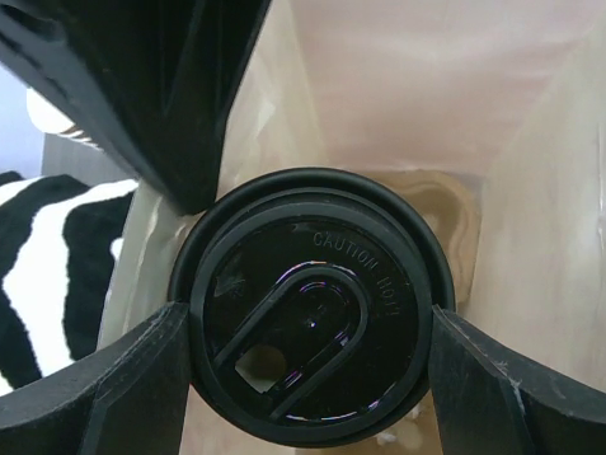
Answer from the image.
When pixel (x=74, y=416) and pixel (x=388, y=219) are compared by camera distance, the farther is pixel (x=388, y=219).
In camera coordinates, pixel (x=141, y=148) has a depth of 115 millimetres.
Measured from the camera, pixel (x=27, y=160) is 676 millimetres away.
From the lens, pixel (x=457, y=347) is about 114 millimetres away.
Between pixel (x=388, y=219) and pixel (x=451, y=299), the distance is 31 millimetres.
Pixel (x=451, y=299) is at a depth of 146 millimetres.
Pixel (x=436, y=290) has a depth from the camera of 146 millimetres.
